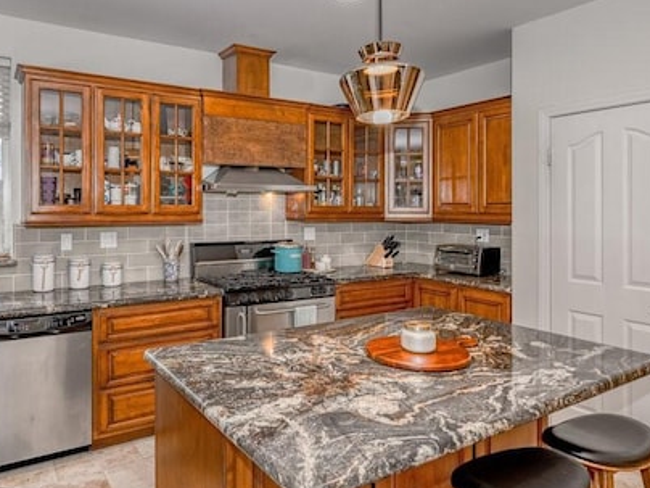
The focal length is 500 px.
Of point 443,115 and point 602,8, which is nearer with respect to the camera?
point 602,8

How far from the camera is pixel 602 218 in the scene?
10.6 ft

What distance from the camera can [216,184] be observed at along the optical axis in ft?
11.6

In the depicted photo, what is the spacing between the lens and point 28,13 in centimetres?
291

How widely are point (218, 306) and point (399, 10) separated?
7.30 feet

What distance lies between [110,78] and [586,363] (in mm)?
2972

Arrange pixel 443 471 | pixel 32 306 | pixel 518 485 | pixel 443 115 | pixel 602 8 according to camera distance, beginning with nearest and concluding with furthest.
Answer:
pixel 518 485 < pixel 443 471 < pixel 32 306 < pixel 602 8 < pixel 443 115

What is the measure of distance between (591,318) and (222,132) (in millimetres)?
2666

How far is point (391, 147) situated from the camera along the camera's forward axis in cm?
457

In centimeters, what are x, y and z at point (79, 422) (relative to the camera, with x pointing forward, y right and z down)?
(282, -142, 103)

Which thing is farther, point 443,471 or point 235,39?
point 235,39

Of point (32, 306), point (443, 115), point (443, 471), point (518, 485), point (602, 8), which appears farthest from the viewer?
point (443, 115)

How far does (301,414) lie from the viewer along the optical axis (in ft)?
4.41

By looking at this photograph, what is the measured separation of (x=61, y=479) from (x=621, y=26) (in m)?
4.00

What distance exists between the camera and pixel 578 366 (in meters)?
1.86

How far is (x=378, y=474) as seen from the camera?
1126 mm

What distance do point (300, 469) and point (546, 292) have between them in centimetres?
286

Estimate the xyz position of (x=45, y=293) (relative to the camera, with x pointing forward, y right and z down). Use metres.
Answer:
(3.01, -1.77, 0.32)

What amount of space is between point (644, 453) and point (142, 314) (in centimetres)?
245

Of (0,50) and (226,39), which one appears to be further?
(226,39)

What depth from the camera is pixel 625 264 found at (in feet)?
10.4

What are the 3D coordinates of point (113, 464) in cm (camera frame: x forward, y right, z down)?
(280, -120, 124)

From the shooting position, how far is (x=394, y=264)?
4867 millimetres
